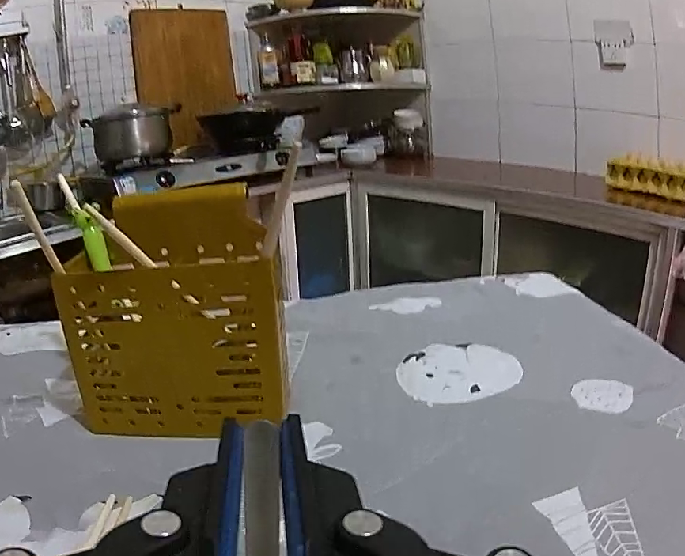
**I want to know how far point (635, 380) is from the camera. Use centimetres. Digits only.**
37.5

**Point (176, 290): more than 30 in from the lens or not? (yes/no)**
no

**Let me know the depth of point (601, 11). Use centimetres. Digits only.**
137.5

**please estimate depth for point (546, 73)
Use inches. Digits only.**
63.9

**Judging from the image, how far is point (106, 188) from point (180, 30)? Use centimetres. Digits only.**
86.0

